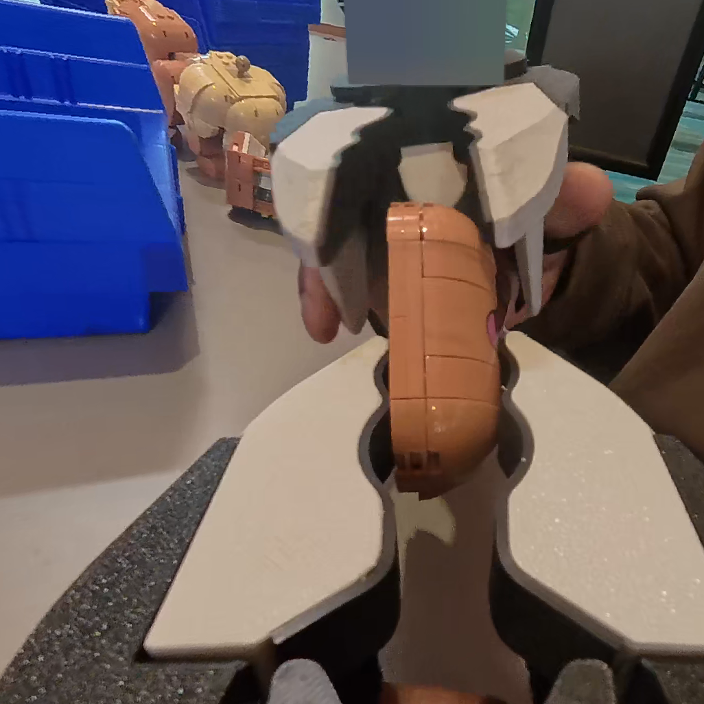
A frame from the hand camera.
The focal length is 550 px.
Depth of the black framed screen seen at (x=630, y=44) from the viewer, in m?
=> 0.756
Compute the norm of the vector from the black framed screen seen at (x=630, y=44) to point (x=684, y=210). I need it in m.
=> 0.621
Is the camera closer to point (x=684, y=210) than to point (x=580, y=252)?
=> no
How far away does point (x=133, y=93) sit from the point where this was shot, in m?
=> 0.407
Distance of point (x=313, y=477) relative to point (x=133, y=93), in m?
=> 0.393
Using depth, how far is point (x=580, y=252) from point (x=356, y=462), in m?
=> 0.207
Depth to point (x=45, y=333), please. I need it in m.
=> 0.283
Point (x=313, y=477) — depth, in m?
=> 0.087
